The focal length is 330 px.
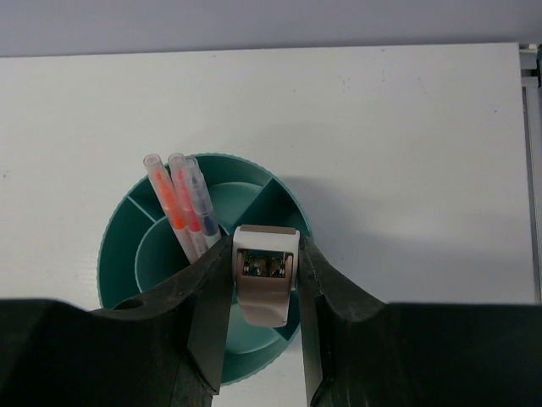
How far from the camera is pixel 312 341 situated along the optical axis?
0.100 metres

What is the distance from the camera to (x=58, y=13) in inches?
12.57

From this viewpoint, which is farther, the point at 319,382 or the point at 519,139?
the point at 519,139

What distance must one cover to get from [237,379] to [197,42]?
320 mm

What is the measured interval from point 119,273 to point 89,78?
0.253 m

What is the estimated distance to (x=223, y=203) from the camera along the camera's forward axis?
0.280 metres

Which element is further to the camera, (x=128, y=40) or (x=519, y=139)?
(x=128, y=40)

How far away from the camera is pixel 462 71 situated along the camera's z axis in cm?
30.9

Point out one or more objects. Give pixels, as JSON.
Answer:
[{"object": "tan band", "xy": [265, 292]}]

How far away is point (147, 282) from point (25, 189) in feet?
0.849

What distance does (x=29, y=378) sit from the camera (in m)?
0.033

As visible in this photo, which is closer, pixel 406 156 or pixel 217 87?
pixel 406 156

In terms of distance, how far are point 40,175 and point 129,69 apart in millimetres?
152

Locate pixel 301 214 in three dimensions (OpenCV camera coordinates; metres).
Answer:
(0.015, 0.009, 0.227)

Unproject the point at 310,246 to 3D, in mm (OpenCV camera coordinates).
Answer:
(13, 18, 131)

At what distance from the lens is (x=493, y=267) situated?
274 mm

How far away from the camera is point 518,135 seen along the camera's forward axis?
0.291 metres

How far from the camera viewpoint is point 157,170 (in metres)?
0.156
